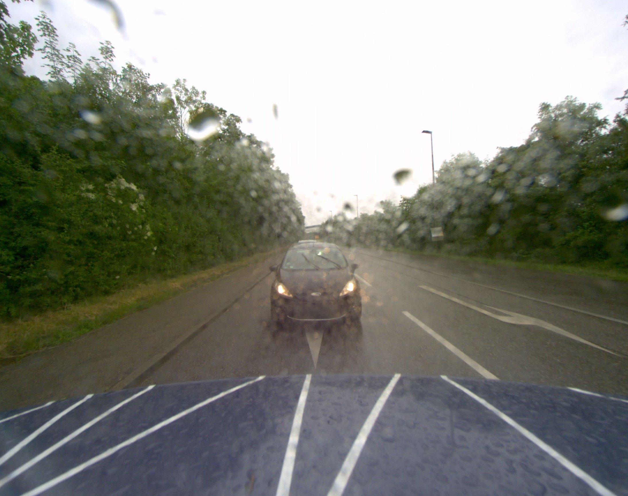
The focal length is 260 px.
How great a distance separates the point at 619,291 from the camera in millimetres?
7262

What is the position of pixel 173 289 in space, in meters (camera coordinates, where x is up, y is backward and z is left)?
(-1.36, -8.56, 4.63)

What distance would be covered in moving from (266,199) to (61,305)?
73.5ft

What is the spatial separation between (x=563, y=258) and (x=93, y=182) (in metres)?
18.2

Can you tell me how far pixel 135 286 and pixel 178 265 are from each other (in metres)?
2.44

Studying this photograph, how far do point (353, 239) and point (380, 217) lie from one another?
22103 millimetres

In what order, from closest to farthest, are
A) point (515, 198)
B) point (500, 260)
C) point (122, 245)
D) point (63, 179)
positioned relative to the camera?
point (63, 179)
point (122, 245)
point (515, 198)
point (500, 260)

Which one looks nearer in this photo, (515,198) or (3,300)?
(3,300)

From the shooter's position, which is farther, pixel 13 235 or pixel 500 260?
pixel 500 260

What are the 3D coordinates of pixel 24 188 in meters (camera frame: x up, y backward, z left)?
(1.41, -6.08, 6.88)

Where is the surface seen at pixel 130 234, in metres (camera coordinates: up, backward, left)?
(0.40, -7.55, 5.36)

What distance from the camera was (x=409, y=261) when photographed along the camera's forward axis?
56.3 feet

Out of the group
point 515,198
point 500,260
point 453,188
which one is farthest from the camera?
point 453,188

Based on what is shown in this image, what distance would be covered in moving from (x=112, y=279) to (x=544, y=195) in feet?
59.3

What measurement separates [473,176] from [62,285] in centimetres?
2026

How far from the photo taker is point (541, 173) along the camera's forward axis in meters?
12.5

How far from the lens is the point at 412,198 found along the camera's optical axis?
25850 millimetres

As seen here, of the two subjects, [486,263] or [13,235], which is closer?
[13,235]

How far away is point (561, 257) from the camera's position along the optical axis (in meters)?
11.8

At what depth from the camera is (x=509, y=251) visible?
16107mm

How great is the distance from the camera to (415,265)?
14654 mm

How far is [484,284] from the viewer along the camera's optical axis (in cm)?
870

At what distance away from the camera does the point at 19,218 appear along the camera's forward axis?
5.14 m
